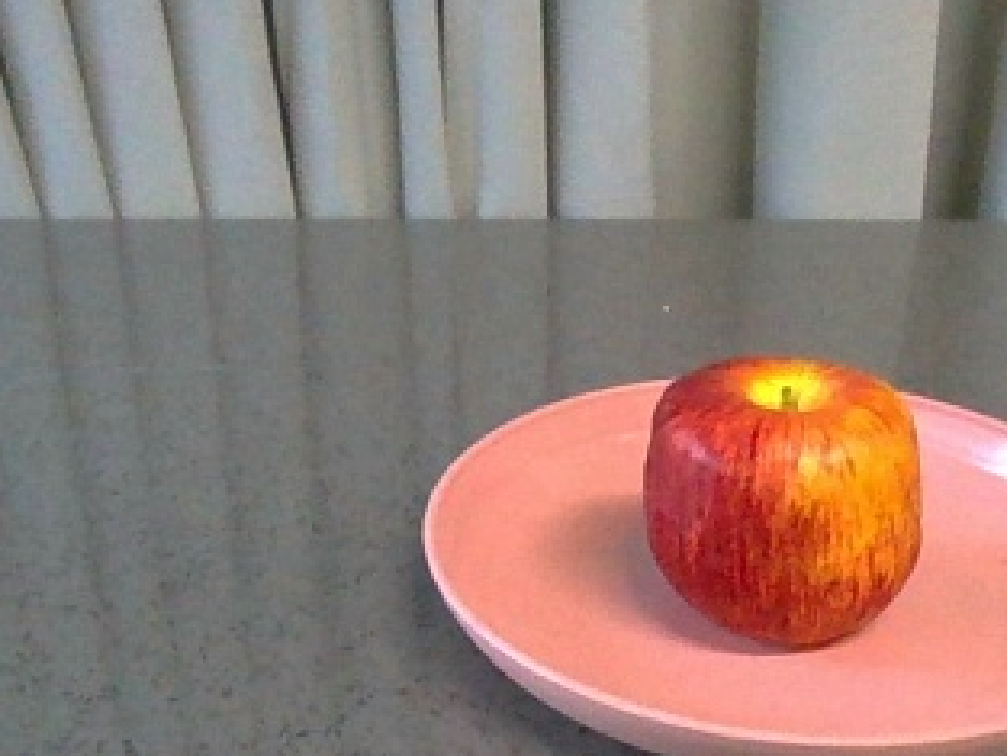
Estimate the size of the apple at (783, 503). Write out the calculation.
Real size ≈ 7.4 cm
Edge pixels: (783, 358), (783, 648)
Size in the image = 648 - 358 = 290 px
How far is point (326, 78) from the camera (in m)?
0.69
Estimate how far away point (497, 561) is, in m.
0.36
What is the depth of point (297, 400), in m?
0.50
